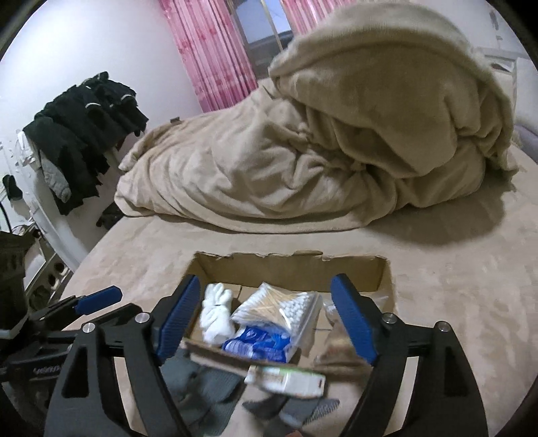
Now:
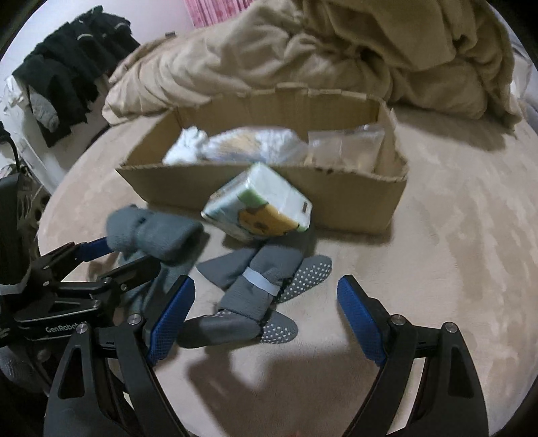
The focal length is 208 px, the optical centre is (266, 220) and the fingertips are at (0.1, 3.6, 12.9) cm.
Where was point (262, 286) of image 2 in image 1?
[292, 423]
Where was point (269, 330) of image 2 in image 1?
out of view
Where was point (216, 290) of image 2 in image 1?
[257, 418]
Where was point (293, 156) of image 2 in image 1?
[310, 316]
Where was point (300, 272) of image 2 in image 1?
[317, 408]
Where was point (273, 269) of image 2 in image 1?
[299, 415]
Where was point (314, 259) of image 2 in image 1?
[327, 400]
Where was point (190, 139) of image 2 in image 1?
[218, 296]
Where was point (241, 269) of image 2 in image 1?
[277, 409]
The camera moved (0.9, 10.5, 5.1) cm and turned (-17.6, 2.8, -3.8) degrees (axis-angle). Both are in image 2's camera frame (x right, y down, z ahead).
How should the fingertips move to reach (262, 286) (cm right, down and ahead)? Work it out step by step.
Same point in image 1: (292, 423)
Lens distortion: too large to triangulate
Depth by eye ≈ 12.4 cm
Right of the camera ≈ -0.2 cm
Down from the camera ≈ 4.1 cm
From the fingertips = (right, down, depth) - fingertips = (-0.2, 4.1, 12.4) - (0.1, 3.6, 12.9) = (-0.3, 0.5, -0.5) cm
Would closing now pinch that exact spot? yes
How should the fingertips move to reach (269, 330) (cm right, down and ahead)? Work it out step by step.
Same point in image 1: out of view, so can't triangulate
Depth by eye ≈ 12.1 cm
Right of the camera ≈ 0.2 cm
Down from the camera ≈ 7.1 cm
From the fingertips = (right, down, depth) - fingertips = (0.2, 7.1, 12.1) - (0.1, 3.6, 12.9) = (0.1, 3.5, -0.8) cm
Would closing now pinch that exact spot? no
